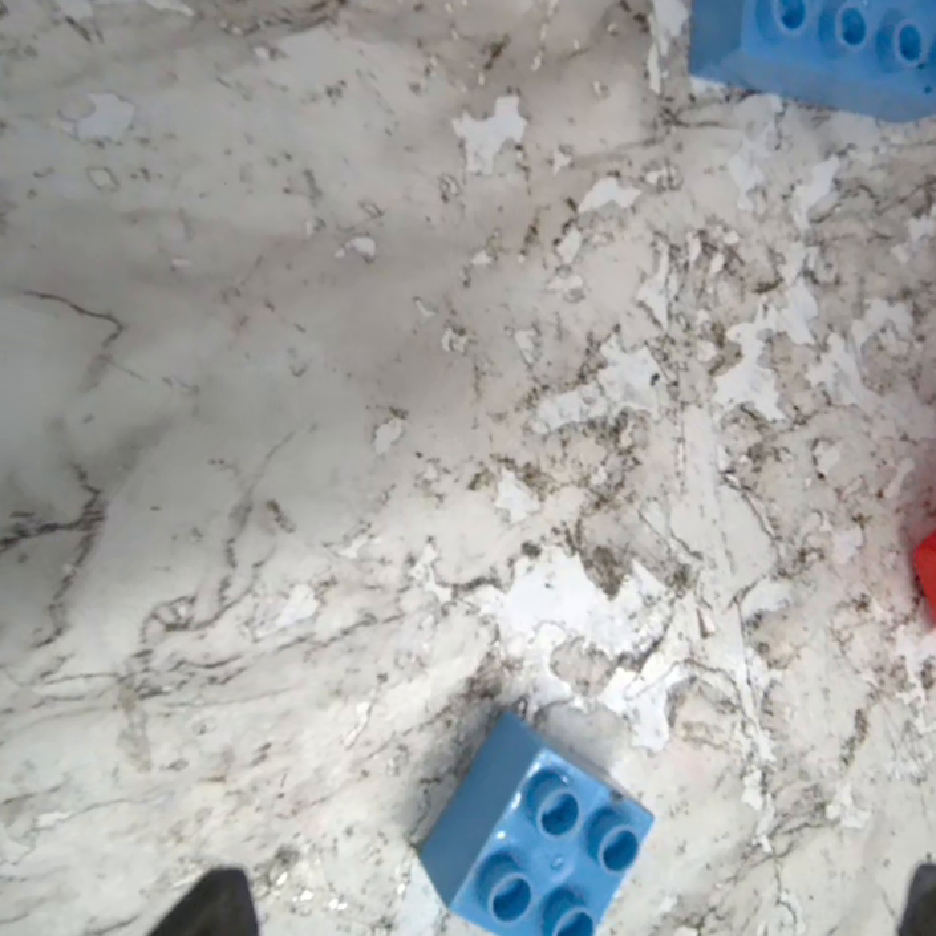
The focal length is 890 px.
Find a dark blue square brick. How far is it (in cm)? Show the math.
Pixel: (530, 855)
Edges: (455, 797), (614, 892)
Size in the image = sqrt((614 - 455)**2 + (892 - 797)**2) = 185 px
Actual size ~ 3.6 cm
Depth = focal length * actual size / size in the image = 890 * 3.6 / 185 = 17.3 cm
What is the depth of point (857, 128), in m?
0.218
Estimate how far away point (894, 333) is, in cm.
22.8
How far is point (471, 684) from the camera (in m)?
0.184
